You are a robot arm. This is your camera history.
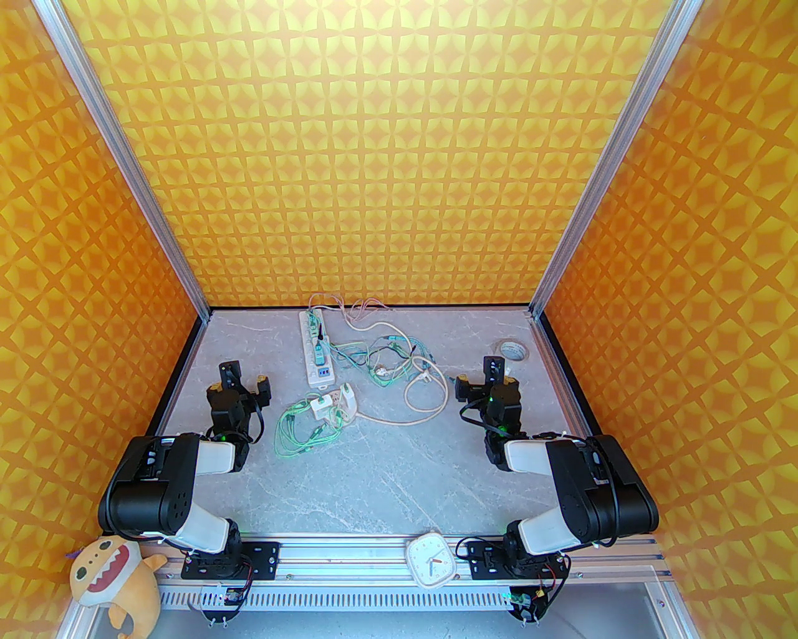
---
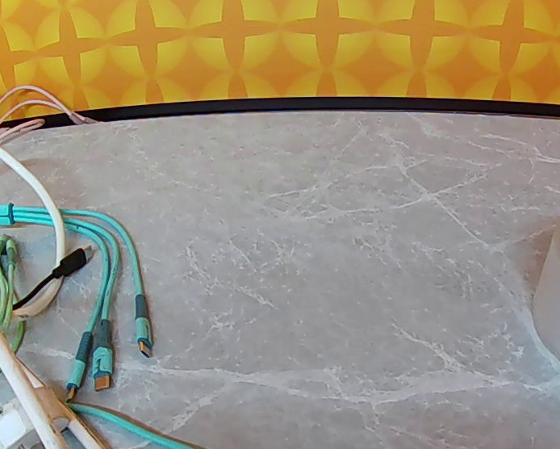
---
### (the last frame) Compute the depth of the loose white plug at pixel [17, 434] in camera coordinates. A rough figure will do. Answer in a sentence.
Along the camera's viewing axis, the loose white plug at pixel [17, 434] is 18cm out.

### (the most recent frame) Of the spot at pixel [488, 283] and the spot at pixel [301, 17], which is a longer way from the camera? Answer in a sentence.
Between the spot at pixel [488, 283] and the spot at pixel [301, 17], the object deeper in the scene is the spot at pixel [301, 17].

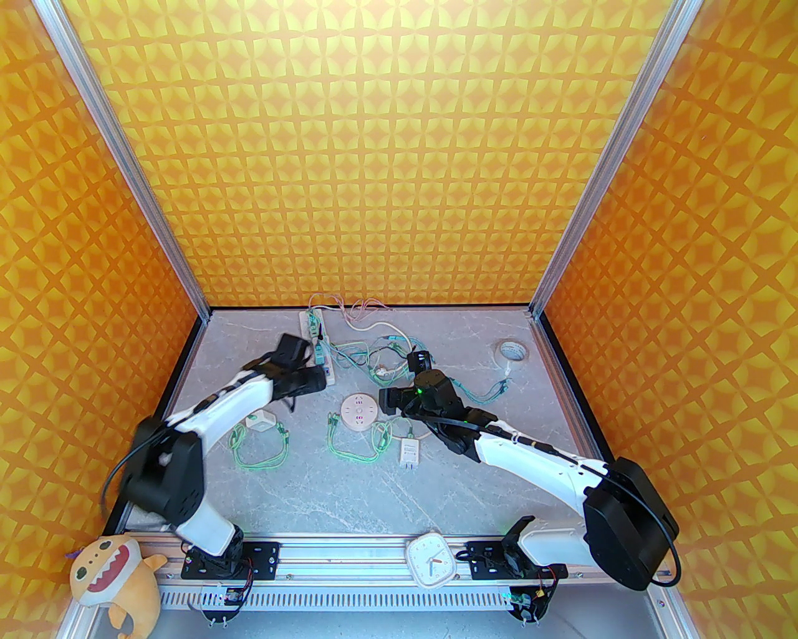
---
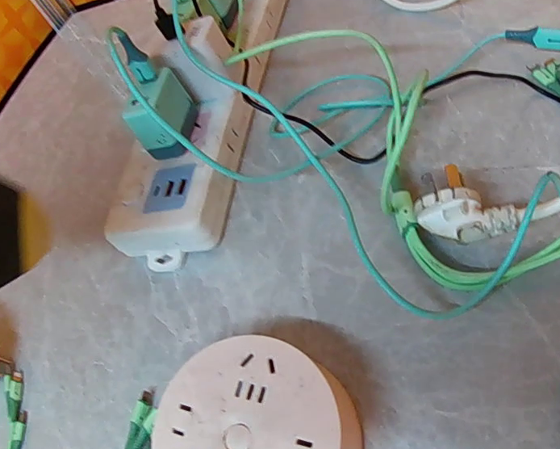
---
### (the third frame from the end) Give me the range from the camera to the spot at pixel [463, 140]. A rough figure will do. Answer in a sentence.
From the lens, the spot at pixel [463, 140] is about 37cm away.

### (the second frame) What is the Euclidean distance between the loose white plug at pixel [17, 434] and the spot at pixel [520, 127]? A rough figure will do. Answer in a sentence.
The Euclidean distance from the loose white plug at pixel [17, 434] to the spot at pixel [520, 127] measures 39cm.

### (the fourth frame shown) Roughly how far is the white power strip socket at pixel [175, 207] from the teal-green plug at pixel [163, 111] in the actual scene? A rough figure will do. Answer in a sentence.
The straight-line distance between the white power strip socket at pixel [175, 207] and the teal-green plug at pixel [163, 111] is 6cm.

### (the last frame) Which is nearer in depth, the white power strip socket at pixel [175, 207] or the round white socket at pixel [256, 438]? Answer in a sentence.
Checking the white power strip socket at pixel [175, 207] against the round white socket at pixel [256, 438], the one with less depth is the round white socket.

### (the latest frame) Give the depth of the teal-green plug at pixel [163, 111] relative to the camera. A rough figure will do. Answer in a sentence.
Seen from the camera, the teal-green plug at pixel [163, 111] lies at a depth of 32cm.

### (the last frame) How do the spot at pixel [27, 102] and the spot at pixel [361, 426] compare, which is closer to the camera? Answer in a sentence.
Of the spot at pixel [27, 102] and the spot at pixel [361, 426], the camera is closer to the spot at pixel [361, 426].

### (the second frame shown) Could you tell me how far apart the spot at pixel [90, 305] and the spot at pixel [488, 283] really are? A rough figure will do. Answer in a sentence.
As the crow flies, the spot at pixel [90, 305] to the spot at pixel [488, 283] is 21cm.

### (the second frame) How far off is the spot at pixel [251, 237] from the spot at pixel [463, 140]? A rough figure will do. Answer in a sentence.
The direct distance between the spot at pixel [463, 140] and the spot at pixel [251, 237] works out to 17cm.

